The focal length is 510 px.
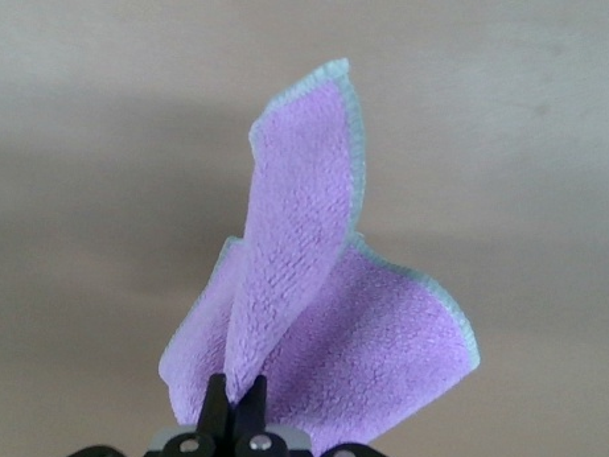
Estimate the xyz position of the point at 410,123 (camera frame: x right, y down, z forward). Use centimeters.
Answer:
(8.9, -8.9, 43.6)

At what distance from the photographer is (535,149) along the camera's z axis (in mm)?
429

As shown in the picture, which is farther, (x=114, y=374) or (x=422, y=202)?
(x=114, y=374)

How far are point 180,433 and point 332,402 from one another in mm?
50

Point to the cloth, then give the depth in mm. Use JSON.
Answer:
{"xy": [316, 305], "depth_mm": 170}

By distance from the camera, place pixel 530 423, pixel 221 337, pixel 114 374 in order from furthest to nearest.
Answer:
pixel 114 374 → pixel 530 423 → pixel 221 337

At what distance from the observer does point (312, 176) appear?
169 millimetres

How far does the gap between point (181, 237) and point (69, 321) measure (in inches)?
6.37

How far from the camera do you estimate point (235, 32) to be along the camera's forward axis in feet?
1.425

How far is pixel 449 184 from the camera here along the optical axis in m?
0.444

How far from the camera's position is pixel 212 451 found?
11.5 cm

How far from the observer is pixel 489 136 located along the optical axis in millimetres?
431

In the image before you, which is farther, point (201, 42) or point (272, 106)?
point (201, 42)

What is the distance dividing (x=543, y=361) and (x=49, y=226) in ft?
1.596

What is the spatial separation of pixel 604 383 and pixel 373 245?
23.8 cm

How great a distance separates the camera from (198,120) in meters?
0.457

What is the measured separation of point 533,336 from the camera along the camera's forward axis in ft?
1.534

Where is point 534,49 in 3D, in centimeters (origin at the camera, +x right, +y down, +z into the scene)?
(18.2, -14.2, 41.1)
